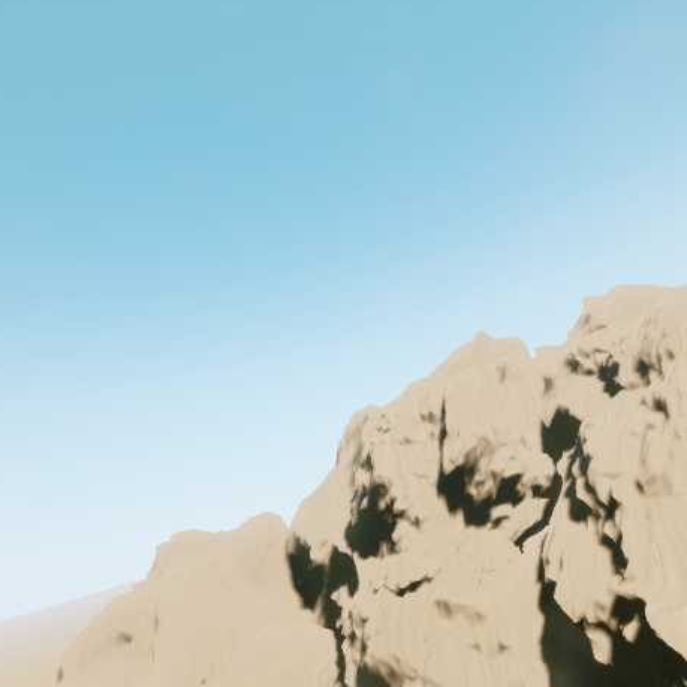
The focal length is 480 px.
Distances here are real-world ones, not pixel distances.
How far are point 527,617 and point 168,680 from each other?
43.7m

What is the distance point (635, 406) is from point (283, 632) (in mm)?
52300

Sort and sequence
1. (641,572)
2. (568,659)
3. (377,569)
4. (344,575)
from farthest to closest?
(344,575), (377,569), (568,659), (641,572)

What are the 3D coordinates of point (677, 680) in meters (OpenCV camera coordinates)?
(22.33, 22.36, 35.58)

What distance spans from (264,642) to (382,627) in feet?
69.9

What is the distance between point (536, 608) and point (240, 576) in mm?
47915

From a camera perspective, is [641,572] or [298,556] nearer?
[641,572]

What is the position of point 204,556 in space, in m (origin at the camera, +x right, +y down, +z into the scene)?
(-23.15, 34.82, 82.83)

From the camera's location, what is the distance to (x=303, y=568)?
80424 millimetres

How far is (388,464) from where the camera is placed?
59.4m

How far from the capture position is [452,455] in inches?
2312

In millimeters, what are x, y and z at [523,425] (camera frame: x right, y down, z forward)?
(23540, 10581, 65372)

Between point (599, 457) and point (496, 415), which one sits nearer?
point (599, 457)

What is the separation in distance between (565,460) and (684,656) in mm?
27828

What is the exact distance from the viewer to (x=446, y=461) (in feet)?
193

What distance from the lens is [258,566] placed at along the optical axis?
269 feet

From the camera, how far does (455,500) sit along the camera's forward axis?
61.6 m

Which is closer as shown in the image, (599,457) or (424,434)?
(599,457)

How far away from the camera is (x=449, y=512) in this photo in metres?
61.1

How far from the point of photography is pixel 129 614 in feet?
253

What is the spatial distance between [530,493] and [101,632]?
2646 inches

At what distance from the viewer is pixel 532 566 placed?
55024 mm

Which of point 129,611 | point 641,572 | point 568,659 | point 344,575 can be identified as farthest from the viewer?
point 129,611
